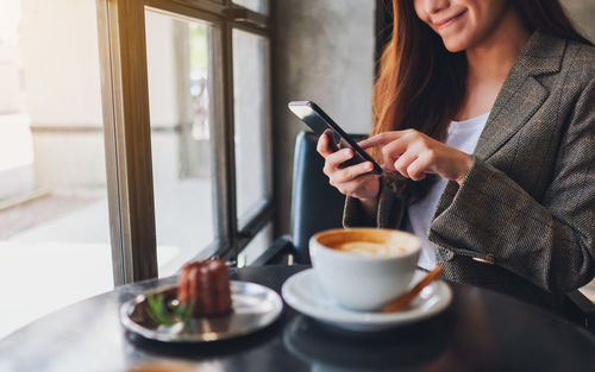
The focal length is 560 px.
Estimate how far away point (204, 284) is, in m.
0.592
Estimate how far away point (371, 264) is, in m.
0.543
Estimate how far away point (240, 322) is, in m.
0.589
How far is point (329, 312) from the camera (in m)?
0.571
